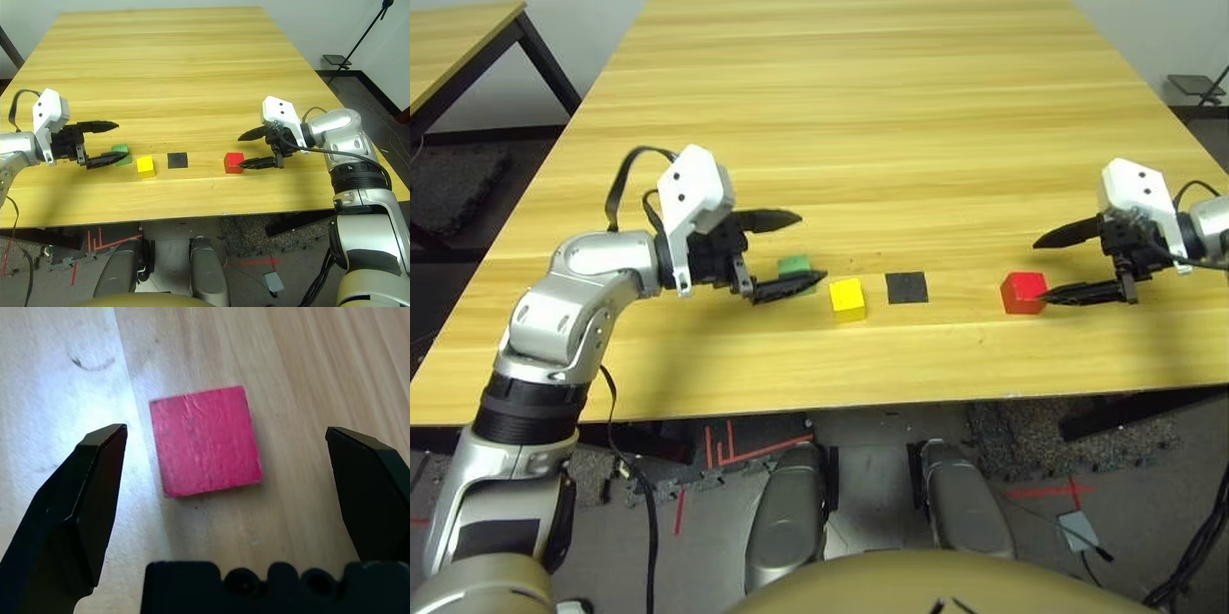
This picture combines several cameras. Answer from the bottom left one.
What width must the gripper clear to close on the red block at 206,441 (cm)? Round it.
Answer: 4 cm
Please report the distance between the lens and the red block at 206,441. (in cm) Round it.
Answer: 14 cm
